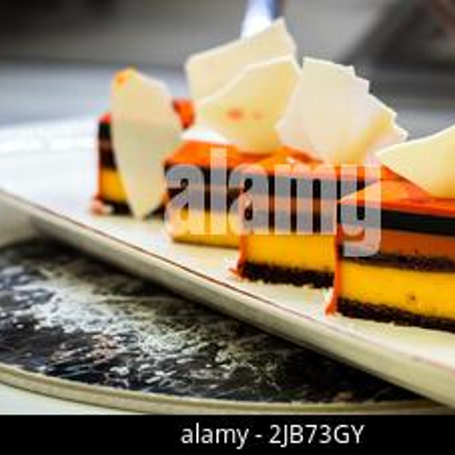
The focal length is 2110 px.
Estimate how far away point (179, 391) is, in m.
0.760
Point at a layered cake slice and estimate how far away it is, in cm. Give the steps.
Pixel: (311, 175)
Edges: (267, 281), (353, 71)
Apparent size = sqrt((353 - 267)^2 + (281 - 71)^2) = 227 px
Real size ≈ 8.8 cm
Distance = focal length * real size / apparent size = 2110 * 8.8 / 227 = 81.8 cm
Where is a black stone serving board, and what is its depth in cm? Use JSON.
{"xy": [189, 341], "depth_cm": 81.6}
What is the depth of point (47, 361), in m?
0.794
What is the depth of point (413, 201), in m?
0.763
